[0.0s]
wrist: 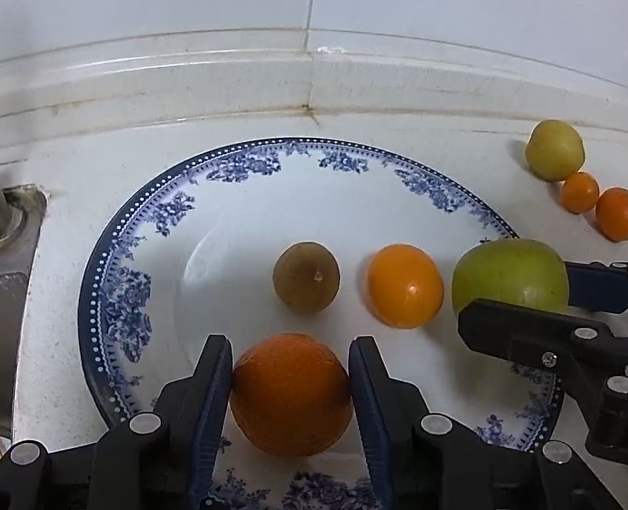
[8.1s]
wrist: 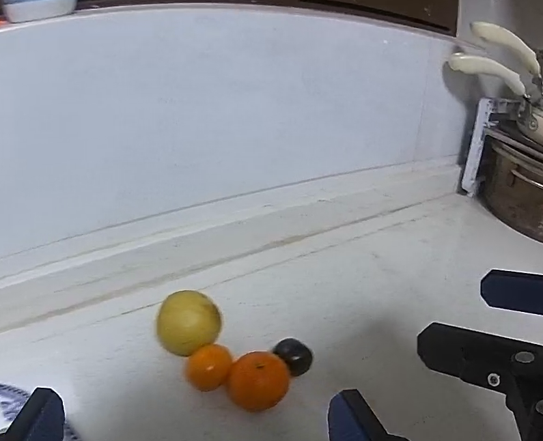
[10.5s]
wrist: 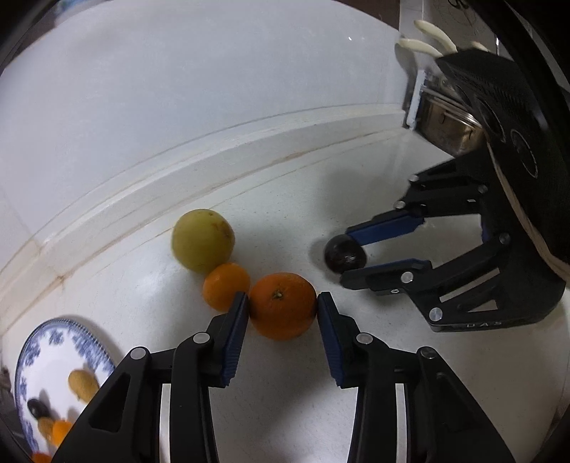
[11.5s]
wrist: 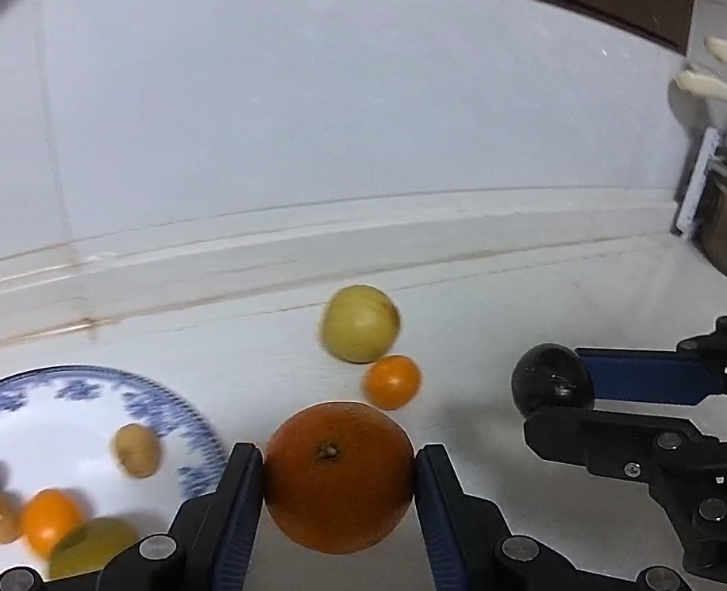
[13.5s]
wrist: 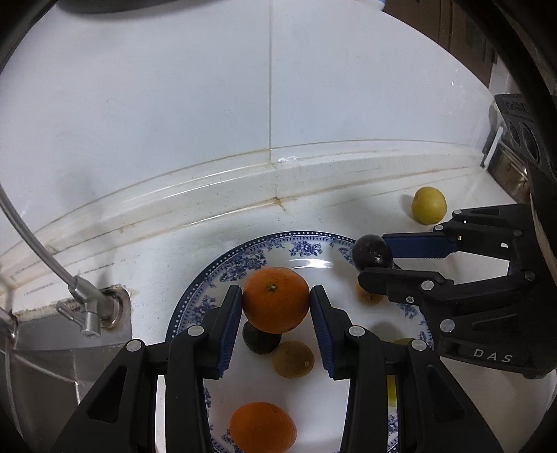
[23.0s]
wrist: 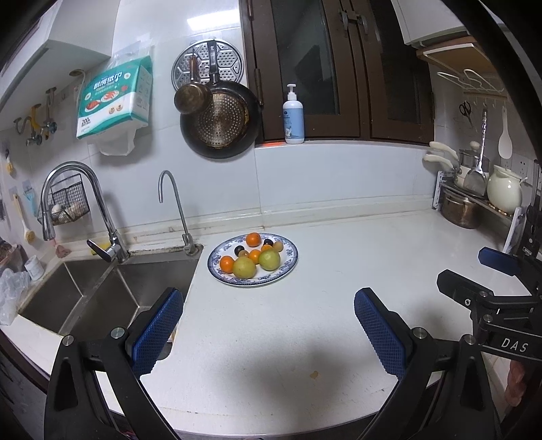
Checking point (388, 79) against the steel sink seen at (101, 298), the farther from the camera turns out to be point (388, 79).
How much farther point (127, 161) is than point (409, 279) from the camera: 160mm.
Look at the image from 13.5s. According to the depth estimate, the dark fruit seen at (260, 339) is 129mm from the camera.
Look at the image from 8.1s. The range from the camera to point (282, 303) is 371mm.
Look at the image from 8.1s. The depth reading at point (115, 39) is 284mm.
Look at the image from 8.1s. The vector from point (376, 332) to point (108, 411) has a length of 230mm.
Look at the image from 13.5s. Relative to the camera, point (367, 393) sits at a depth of 45mm.
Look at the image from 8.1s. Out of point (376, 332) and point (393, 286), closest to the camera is point (376, 332).
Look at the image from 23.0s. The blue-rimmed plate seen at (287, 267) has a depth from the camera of 448mm.
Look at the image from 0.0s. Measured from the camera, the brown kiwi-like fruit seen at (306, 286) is 157mm away.
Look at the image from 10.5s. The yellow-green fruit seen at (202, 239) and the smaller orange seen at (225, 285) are 34mm apart.
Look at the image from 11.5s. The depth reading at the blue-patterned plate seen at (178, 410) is 248mm.
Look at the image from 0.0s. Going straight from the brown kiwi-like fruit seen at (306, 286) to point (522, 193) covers 198mm.
